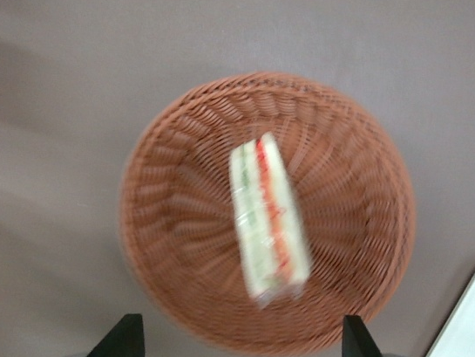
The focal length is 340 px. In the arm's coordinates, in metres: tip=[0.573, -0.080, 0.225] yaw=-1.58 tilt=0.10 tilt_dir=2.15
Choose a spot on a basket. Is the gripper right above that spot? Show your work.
Basket: at (347, 171)
Where the gripper would land: (266, 246)
Error right in the image ~ 0.076 m
Error up in the image ~ 0.049 m
Image right, in the arm's axes = (cos(yaw), sin(yaw)) = (cos(-1.58), sin(-1.58)) = (-0.009, -1.000)
Image up, in the arm's axes = (-sin(yaw), cos(yaw)) = (1.000, -0.009)
Move = error right * image right + error up * image up = 0.076 * (-0.009, -1.000) + 0.049 * (1.000, -0.009) = (0.048, -0.076) m
Goal = tip + move = (0.573, -0.080) + (0.048, -0.076) = (0.621, -0.156) m
Distance to move = sqrt(0.048**2 + (-0.076)**2) = 0.090 m
Lined up (within 0.02 m)? 0.090 >= 0.02, so no
